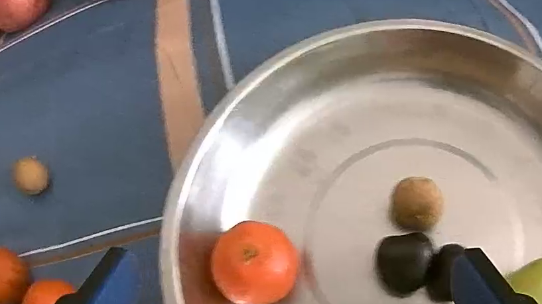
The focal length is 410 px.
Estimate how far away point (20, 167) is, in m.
0.233
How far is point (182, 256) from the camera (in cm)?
18.3
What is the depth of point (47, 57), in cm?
31.4
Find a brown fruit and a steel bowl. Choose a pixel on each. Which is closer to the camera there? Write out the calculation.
Brown fruit: pixel (418, 203), depth ≈ 18.9 cm
Steel bowl: pixel (361, 96), depth ≈ 24.1 cm
Depths: 18.9 < 24.1
Closer to the camera: brown fruit
